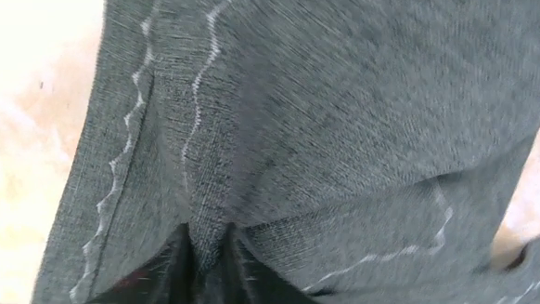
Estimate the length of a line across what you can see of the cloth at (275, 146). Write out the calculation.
Physical size ≈ 22.5 cm
Edges: (90, 104), (509, 199)
Size in the image = √((509 - 90)² + (199 - 104)²) = 430 px
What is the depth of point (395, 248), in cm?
19.5
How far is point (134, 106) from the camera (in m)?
0.184
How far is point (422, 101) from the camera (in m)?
0.175
